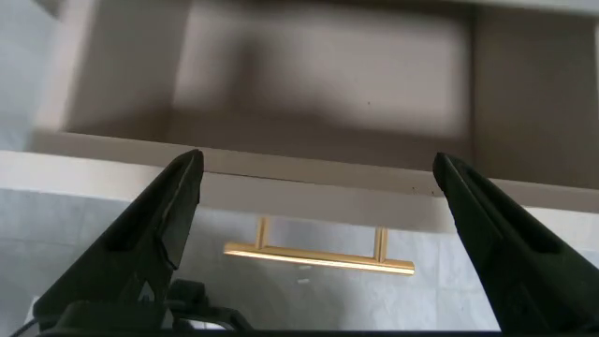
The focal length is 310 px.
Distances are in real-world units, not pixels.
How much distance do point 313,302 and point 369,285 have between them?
4.95 inches

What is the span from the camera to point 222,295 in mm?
661

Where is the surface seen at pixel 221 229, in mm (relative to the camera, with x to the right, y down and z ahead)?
(-169, 135, 682)

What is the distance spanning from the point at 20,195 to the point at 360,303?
79.4 cm

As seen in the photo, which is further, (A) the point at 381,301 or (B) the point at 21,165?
(A) the point at 381,301

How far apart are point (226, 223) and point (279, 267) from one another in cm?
15.2

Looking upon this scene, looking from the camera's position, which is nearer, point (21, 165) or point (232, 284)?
point (21, 165)

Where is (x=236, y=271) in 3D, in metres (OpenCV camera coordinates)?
(-0.133, 0.221, 0.668)

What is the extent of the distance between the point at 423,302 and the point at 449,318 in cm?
6.2

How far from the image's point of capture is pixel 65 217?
68.4 cm

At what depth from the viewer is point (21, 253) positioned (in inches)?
26.42

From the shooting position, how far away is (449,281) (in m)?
0.659

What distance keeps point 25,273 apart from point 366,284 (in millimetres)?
733

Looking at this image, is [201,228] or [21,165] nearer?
[21,165]

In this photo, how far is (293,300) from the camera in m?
0.659

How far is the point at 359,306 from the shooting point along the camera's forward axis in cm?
65.5

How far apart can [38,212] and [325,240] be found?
0.639m

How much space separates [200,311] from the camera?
1.841 feet

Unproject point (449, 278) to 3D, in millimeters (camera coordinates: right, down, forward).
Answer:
(325, 235, 660)

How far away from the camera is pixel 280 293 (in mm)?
661

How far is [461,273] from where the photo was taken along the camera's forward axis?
2.169 feet
